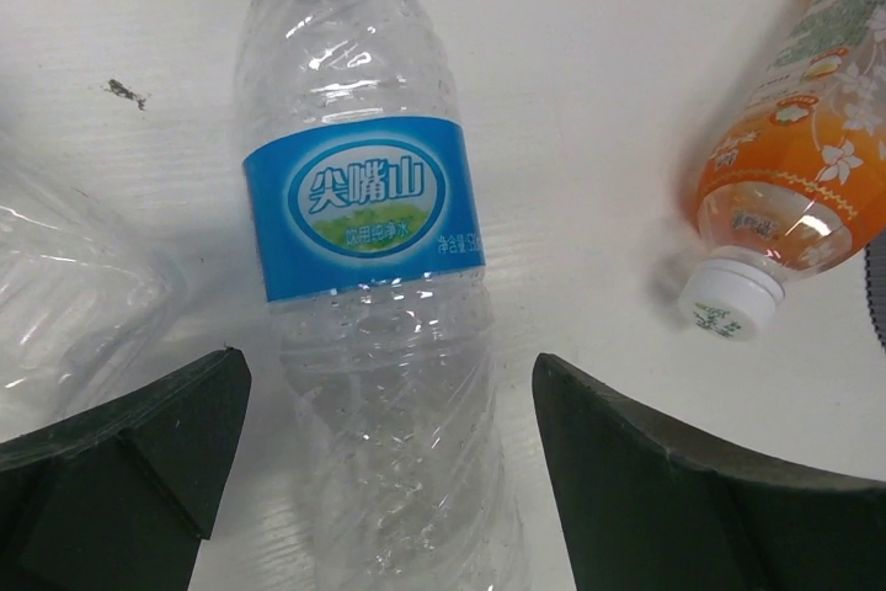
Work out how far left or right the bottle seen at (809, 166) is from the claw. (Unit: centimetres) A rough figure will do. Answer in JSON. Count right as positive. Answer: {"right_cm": 14}
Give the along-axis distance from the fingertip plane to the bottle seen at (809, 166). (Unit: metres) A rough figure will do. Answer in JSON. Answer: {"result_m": 0.07}
